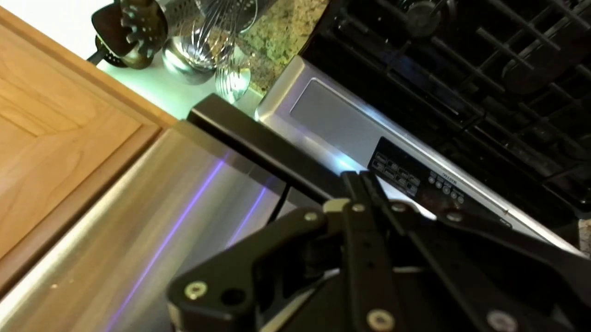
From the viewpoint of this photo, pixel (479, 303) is 2.9 in away.
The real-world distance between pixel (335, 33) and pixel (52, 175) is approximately 24.1 in.
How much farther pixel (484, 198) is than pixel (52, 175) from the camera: 17.8 in.
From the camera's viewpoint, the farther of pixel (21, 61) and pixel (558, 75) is pixel (558, 75).
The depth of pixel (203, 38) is 23.6 in.
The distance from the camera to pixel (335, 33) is 28.1 in.
